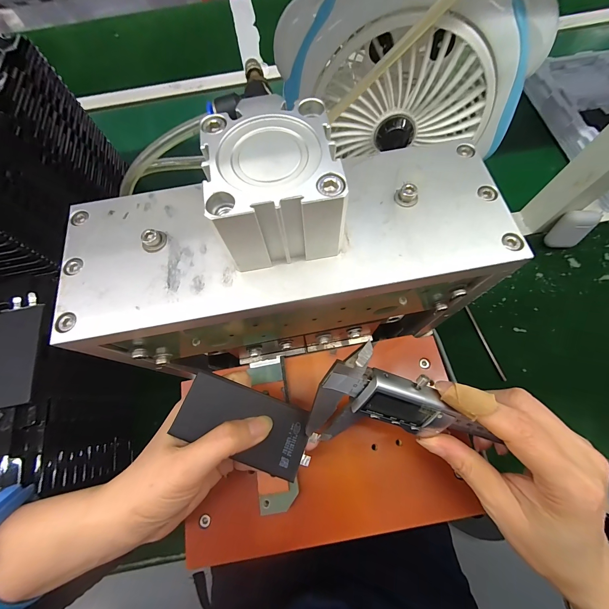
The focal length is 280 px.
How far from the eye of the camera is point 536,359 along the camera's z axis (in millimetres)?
355

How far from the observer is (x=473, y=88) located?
269mm

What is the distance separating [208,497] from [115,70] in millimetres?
983

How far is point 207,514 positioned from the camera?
218 millimetres

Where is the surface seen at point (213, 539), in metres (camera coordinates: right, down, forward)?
(-0.069, 0.177, 0.212)

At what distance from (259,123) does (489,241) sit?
118mm

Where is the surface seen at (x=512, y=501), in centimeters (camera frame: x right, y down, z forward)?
(12.0, 11.4, 16.2)

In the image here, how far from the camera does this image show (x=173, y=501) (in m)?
0.161

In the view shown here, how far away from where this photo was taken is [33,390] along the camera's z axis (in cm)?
23.0

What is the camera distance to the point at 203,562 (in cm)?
20.7

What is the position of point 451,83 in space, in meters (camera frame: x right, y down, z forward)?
(0.139, -0.209, 0.267)

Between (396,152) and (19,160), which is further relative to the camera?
(19,160)

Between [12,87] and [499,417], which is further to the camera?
[12,87]

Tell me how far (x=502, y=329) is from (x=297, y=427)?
321 mm

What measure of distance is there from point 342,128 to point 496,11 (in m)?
0.145

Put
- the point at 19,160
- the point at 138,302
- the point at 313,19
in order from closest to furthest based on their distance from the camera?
the point at 138,302
the point at 313,19
the point at 19,160

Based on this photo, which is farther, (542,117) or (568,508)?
(542,117)

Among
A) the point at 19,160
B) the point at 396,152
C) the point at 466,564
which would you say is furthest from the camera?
the point at 466,564

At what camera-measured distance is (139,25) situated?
0.696 metres

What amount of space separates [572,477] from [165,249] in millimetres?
233

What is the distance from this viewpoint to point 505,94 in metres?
0.279

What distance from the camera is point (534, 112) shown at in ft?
1.652

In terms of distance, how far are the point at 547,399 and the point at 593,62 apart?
0.638 m
